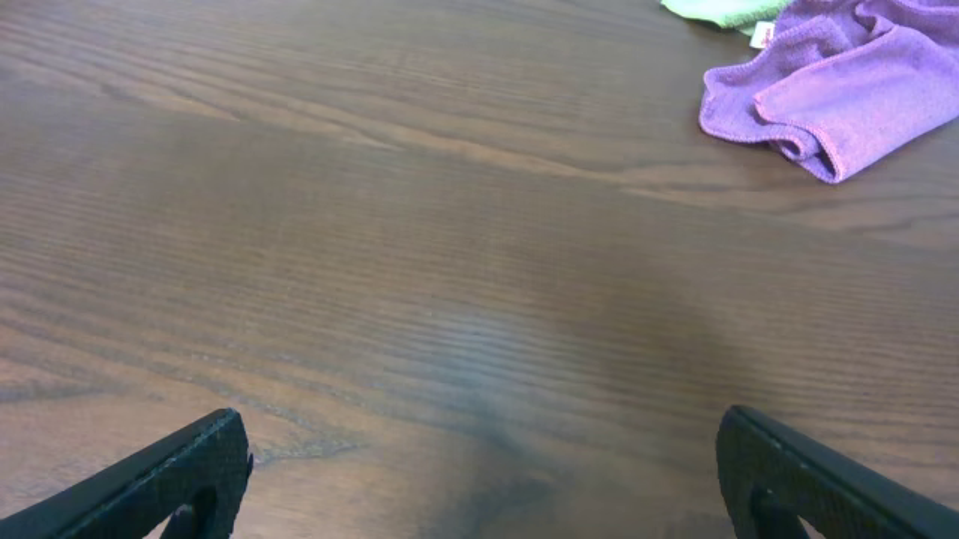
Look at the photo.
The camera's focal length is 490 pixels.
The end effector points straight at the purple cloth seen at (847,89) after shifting 10.7 in to the right and 1.7 in up.
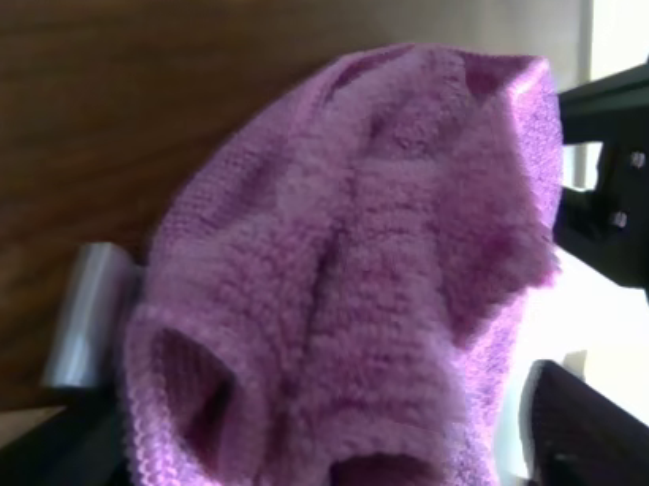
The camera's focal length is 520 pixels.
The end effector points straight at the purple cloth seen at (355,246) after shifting 0.1 in to the right and 1.2 in up.
